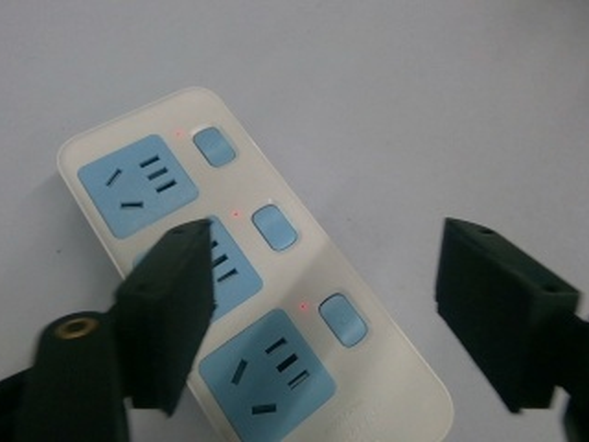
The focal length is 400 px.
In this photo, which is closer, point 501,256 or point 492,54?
point 501,256

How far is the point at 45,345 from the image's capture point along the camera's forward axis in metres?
0.063

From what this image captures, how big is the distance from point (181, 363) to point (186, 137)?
0.110 meters

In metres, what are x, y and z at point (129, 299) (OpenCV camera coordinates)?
(-0.028, 0.013, 0.068)

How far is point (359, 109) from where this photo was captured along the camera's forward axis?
0.219 metres

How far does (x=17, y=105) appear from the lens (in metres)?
0.187

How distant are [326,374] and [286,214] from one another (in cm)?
6.1

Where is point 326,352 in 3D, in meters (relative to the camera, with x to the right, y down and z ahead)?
(0.011, 0.045, 0.138)

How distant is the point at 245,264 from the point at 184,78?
0.117 metres

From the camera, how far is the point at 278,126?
206mm

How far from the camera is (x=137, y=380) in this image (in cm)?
6.9

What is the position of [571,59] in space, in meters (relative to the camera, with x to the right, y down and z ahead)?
(0.183, -0.107, 0.264)

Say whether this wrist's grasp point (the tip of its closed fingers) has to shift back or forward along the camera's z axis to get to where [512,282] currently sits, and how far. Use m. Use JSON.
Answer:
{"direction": "back", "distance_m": 0.041}

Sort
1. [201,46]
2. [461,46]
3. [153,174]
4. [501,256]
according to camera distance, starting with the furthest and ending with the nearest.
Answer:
1. [461,46]
2. [201,46]
3. [153,174]
4. [501,256]

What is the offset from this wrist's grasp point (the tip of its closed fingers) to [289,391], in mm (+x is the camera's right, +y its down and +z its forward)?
(-10, 48, 17)

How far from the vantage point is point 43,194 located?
0.565 feet

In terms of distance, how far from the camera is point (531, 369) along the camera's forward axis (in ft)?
0.229

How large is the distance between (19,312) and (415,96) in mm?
219

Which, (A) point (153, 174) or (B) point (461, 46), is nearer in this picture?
(A) point (153, 174)

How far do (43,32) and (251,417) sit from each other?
0.214 metres

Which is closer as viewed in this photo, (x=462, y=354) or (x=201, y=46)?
(x=462, y=354)

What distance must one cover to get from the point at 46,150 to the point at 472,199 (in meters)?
0.208

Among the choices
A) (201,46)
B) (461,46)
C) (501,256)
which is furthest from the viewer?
(461,46)

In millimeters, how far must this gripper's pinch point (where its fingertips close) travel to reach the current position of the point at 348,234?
77

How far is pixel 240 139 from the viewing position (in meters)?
0.168

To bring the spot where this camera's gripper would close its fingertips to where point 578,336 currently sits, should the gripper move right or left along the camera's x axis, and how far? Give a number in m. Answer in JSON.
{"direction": "right", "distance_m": 0.039}

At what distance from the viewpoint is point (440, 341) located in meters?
0.175
